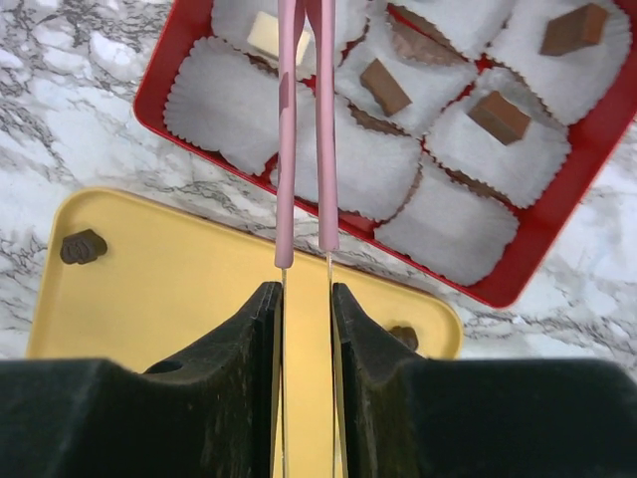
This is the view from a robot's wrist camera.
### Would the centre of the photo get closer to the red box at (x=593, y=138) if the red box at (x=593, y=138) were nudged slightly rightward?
No.

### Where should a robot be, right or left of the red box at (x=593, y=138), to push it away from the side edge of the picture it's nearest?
Right.

